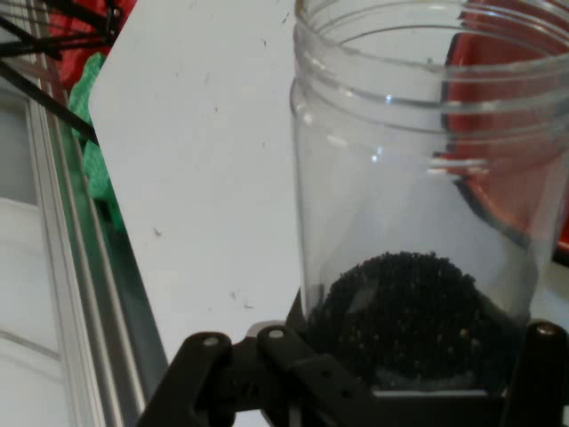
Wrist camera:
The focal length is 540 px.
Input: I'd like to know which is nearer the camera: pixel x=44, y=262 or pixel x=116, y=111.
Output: Pixel x=116, y=111.
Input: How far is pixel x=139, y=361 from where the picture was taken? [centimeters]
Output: Roughly 59.8 cm.
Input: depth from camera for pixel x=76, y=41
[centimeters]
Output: Roughly 76.8 cm.
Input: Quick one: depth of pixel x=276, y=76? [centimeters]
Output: Roughly 41.1 cm.
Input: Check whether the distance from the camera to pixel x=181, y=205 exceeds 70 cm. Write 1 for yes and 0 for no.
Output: 0
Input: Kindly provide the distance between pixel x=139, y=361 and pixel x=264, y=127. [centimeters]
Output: Roughly 33.1 cm.
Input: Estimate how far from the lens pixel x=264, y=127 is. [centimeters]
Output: Roughly 40.8 cm.
